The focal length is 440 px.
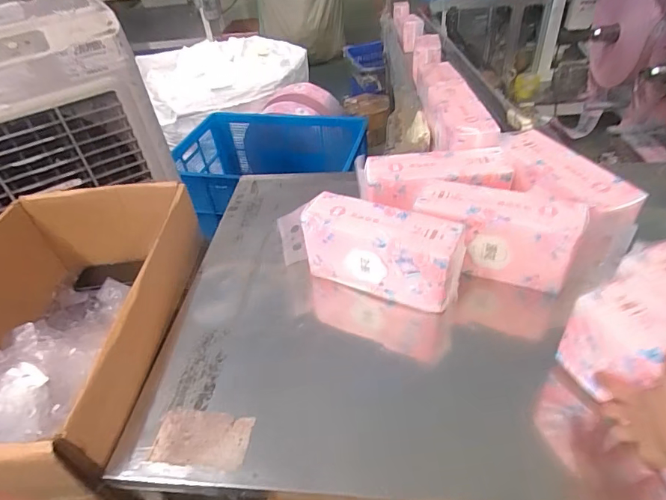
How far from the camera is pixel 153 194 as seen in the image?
91.4cm

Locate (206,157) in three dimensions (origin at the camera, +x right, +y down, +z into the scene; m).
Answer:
(-0.604, -0.442, 2.104)

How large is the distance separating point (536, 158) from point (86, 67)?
938mm

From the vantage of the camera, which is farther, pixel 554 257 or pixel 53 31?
pixel 53 31

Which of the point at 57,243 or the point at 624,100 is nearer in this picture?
the point at 57,243

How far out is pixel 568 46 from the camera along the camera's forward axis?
2.363 metres

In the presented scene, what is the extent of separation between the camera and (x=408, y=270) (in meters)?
0.676

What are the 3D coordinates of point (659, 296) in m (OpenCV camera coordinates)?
(0.374, 0.053, 0.502)

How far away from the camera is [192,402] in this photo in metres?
0.623

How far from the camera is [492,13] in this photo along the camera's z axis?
2405 mm

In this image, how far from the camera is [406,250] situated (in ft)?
2.138

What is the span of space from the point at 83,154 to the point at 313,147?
1063 millimetres

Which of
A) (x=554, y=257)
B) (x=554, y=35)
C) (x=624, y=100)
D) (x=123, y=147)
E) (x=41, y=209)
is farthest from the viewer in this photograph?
(x=554, y=35)

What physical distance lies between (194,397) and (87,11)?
85.8 cm

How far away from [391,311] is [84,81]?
83.7 cm

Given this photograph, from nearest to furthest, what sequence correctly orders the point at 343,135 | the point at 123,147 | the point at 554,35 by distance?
the point at 123,147 → the point at 343,135 → the point at 554,35

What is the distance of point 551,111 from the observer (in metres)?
2.198

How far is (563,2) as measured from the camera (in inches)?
85.85

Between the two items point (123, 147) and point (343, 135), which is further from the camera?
point (343, 135)

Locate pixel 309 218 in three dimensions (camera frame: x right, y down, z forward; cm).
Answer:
(-3.9, -5.1, 72.3)

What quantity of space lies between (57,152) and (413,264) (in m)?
0.882

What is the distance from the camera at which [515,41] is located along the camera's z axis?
8.190ft

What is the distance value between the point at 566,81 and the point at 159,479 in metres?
2.538
